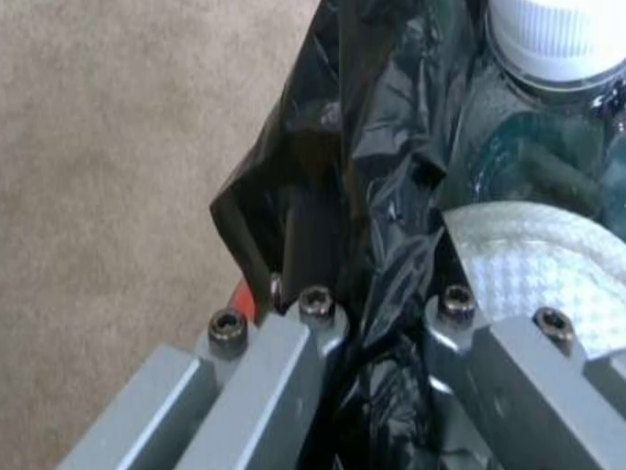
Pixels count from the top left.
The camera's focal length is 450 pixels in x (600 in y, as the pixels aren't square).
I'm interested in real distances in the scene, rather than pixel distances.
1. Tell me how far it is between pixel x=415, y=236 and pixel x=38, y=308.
~0.452 metres
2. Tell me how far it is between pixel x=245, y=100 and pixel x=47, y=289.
~0.312 metres
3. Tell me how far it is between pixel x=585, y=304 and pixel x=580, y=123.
~0.030 metres
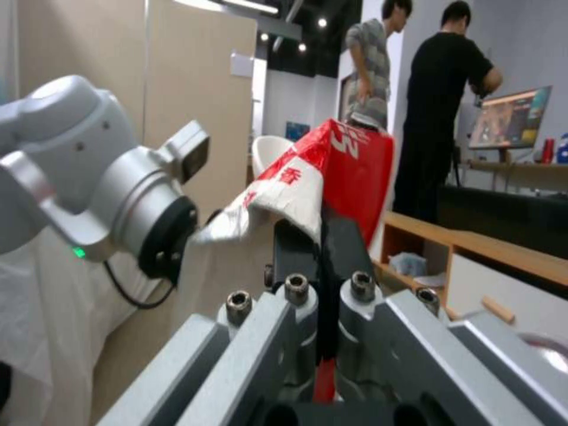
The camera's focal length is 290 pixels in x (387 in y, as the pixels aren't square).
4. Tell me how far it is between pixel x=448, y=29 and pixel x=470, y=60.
~0.304 metres
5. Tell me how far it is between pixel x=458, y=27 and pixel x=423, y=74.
~0.380 metres
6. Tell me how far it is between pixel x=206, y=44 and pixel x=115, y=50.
~1.027 metres
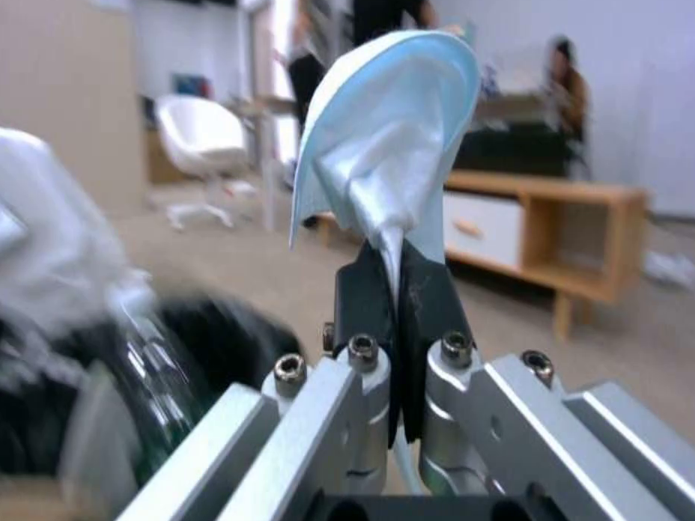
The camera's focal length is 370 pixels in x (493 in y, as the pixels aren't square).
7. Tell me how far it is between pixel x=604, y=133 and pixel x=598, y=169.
~0.270 metres
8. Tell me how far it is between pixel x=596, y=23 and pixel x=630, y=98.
~0.652 metres
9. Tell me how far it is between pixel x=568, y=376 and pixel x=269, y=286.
~1.244 metres
